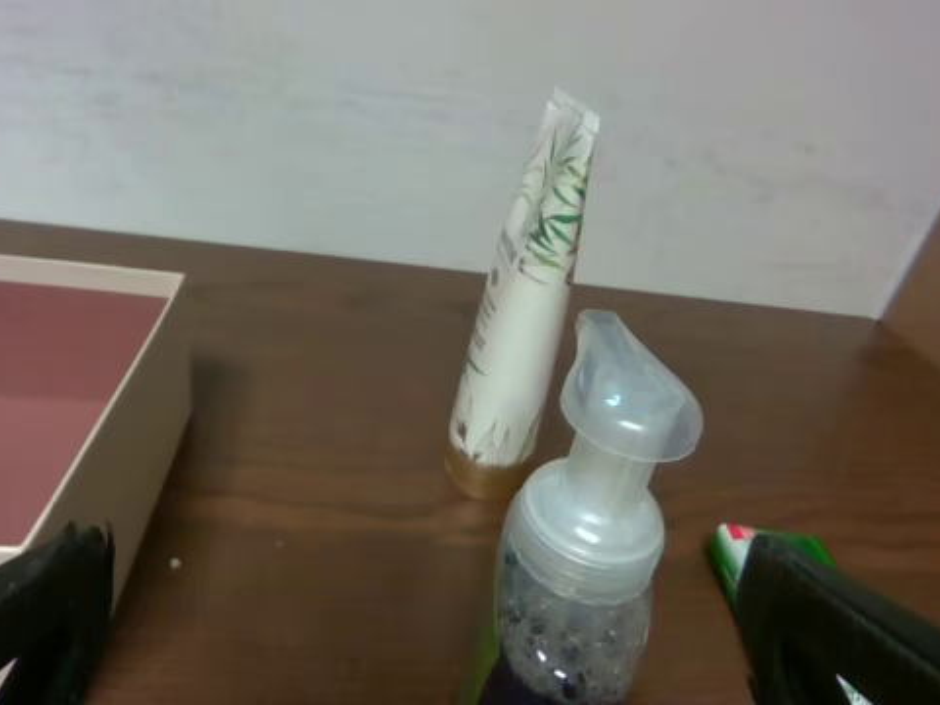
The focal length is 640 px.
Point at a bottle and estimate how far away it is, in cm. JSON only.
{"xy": [582, 529], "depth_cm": 16.6}
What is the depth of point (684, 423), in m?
0.154
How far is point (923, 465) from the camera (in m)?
0.445
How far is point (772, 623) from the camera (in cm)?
8.6
